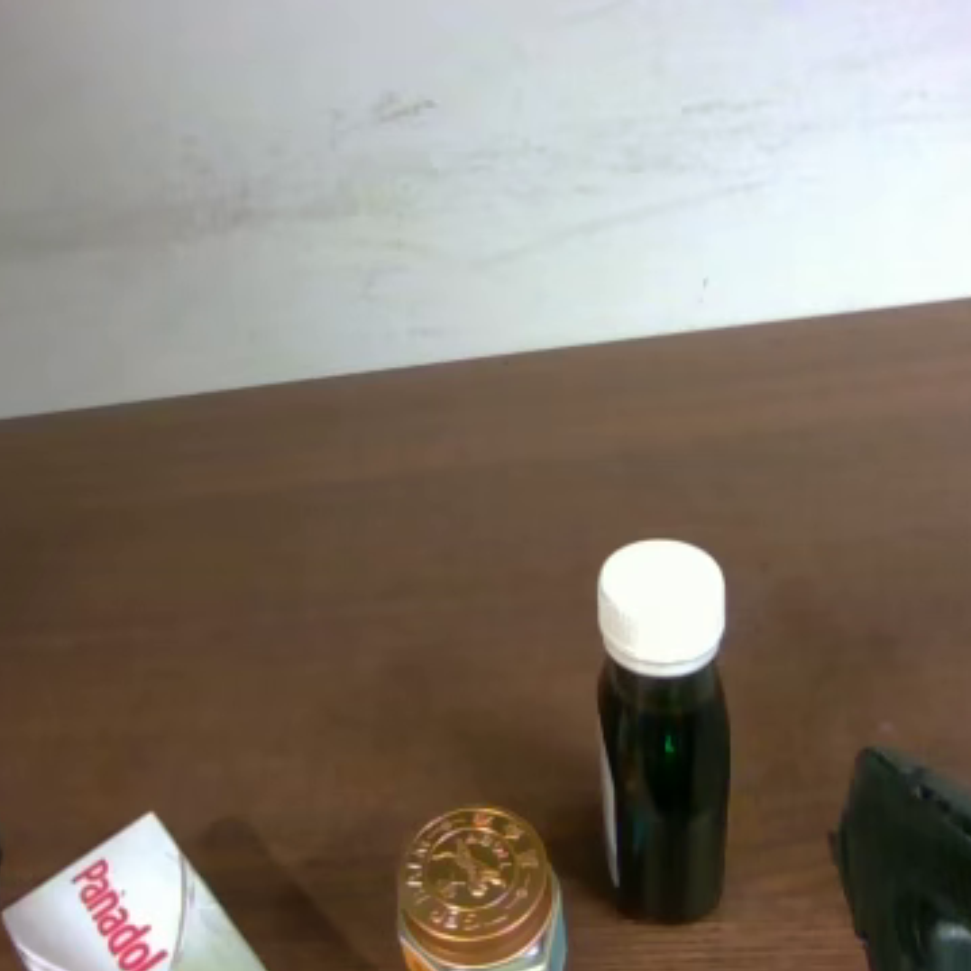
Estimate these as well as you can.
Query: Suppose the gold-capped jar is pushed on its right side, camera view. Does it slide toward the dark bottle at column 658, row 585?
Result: no
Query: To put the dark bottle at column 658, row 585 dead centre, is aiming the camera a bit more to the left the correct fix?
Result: no
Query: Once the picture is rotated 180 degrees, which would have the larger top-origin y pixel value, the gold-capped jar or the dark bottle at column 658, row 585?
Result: the dark bottle
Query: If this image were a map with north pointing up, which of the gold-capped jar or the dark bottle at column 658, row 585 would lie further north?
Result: the dark bottle
